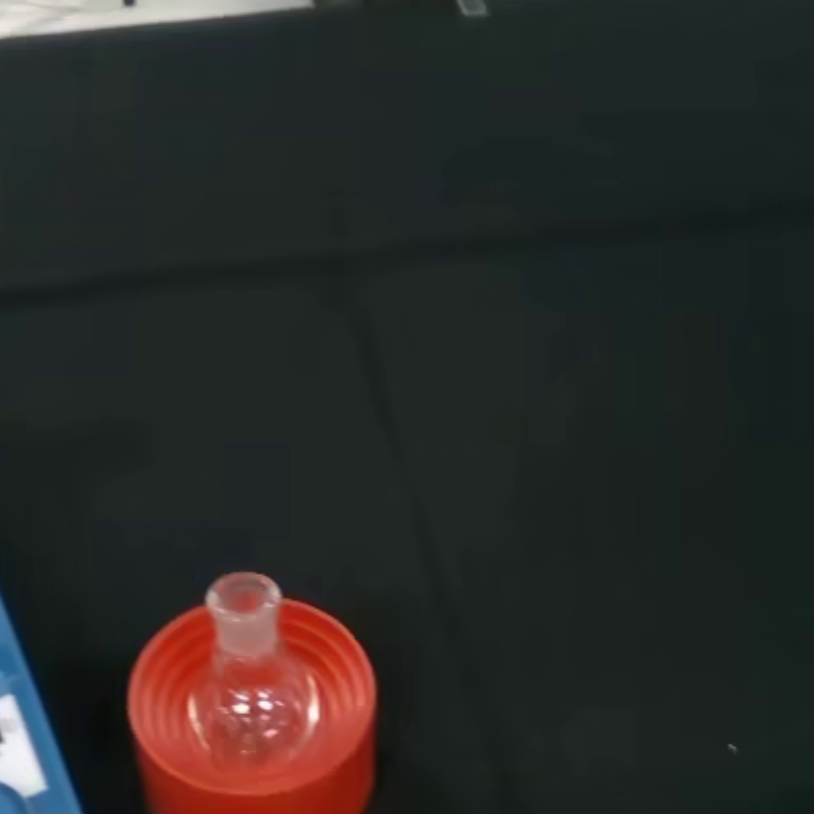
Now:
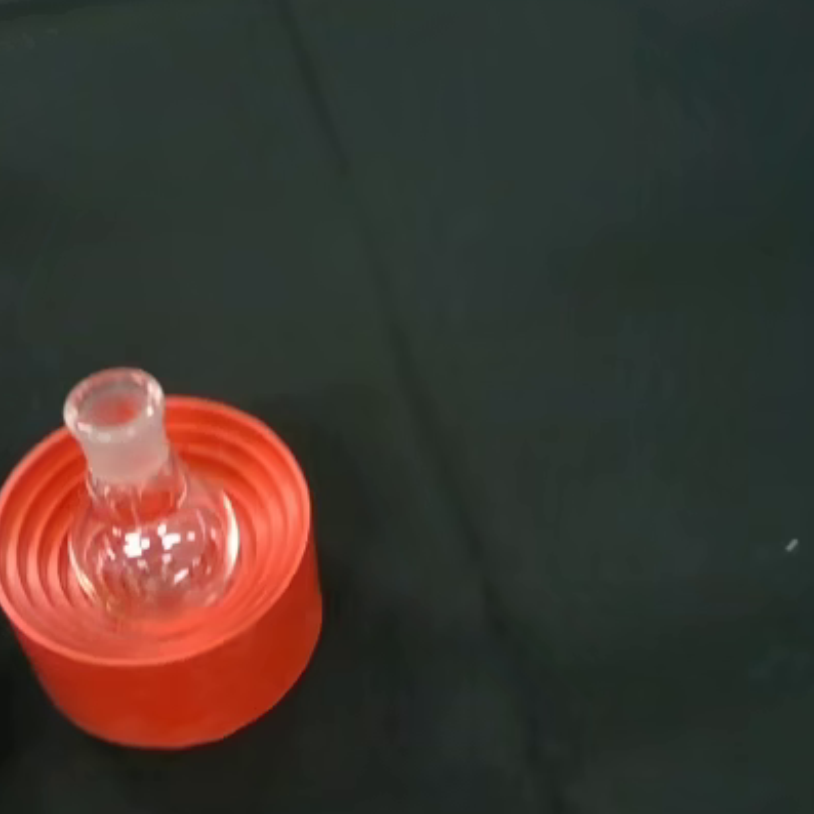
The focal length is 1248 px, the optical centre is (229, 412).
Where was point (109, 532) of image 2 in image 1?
[224, 693]
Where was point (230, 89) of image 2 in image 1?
[308, 357]
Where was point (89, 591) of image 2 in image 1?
[202, 739]
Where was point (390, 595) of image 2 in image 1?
[426, 765]
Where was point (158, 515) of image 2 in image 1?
[260, 684]
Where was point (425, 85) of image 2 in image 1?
[461, 367]
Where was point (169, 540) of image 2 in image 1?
[264, 704]
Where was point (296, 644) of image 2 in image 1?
[356, 795]
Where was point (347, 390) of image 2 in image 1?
[396, 603]
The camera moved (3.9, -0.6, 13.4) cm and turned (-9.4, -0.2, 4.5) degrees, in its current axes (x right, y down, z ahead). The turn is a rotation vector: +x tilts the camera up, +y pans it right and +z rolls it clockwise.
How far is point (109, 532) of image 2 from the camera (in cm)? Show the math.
Same point in image 1: (224, 693)
Lens distortion: small
With the camera's turn undone = (224, 693) rotated by (9.4, 0.2, -4.5) degrees = (242, 483)
Disparity in x = 242 − 109 = 133 px
Pixels from centre = 242 − 229 = 13 px
Depth = (focal length × move right − pixels from centre × move ahead) ÷ disparity = (1248 × 3.9 − 13 × 13.4) ÷ 133 = (4867.2 − 174.2) ÷ 133 = 4693 ÷ 133 = 35.3 cm
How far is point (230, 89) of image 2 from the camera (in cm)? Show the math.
Same point in image 1: (308, 357)
Lens distortion: small
With the camera's turn undone = (308, 357) rotated by (9.4, 0.2, -4.5) degrees = (301, 142)
Disparity in x = 301 − 230 = 71 px
Pixels from centre = 301 − 229 = 72 px
Depth = (focal length × move right − pixels from centre × move ahead) ÷ disparity = (1248 × 3.9 − 72 × 13.4) ÷ 71 = (4867.2 − 964.8) ÷ 71 = 3902.4 ÷ 71 = 55.0 cm
